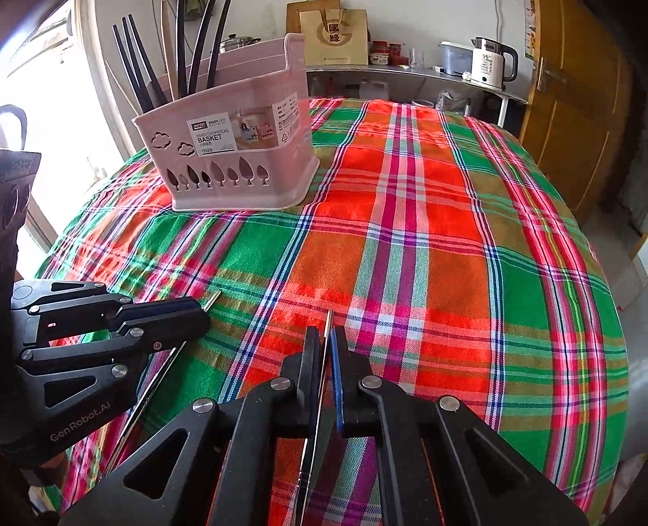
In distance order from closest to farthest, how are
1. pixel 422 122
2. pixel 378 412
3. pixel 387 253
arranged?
pixel 378 412
pixel 387 253
pixel 422 122

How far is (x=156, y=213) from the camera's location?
21.7cm

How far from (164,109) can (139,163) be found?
32.0 cm

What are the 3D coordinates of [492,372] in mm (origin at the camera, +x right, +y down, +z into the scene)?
(91, 54, 102)

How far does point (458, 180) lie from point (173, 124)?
10.22 inches

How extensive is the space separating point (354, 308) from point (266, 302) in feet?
0.17

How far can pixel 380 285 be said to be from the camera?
143 millimetres

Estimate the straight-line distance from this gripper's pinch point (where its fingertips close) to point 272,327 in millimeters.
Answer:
30

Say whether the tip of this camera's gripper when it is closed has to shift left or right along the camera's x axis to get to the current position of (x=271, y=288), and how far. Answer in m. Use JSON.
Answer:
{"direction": "left", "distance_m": 0.032}

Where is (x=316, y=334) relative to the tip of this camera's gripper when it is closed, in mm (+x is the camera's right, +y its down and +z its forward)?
(-3, -8, -17)

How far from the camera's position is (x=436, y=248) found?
6.08 inches

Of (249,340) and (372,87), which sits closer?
(249,340)

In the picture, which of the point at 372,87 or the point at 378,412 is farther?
the point at 372,87

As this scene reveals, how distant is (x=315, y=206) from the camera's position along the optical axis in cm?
19.1

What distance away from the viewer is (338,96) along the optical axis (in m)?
1.14

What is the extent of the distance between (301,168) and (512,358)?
0.21m

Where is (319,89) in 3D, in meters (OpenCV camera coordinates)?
(-0.015, -1.013, 1.119)

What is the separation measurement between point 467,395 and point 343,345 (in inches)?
2.81

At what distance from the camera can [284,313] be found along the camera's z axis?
0.14m

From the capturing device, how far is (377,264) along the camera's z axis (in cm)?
15.3

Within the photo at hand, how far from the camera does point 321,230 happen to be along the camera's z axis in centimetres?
17.6

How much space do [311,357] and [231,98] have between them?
0.531 feet

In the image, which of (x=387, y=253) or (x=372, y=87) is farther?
(x=372, y=87)

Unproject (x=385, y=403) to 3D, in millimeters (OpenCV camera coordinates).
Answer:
(20, 41, 68)

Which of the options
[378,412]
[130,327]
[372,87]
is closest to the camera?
[378,412]

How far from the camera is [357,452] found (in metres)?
0.09

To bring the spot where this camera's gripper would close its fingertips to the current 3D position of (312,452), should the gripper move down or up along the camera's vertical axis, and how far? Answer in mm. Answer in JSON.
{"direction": "down", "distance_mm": 47}
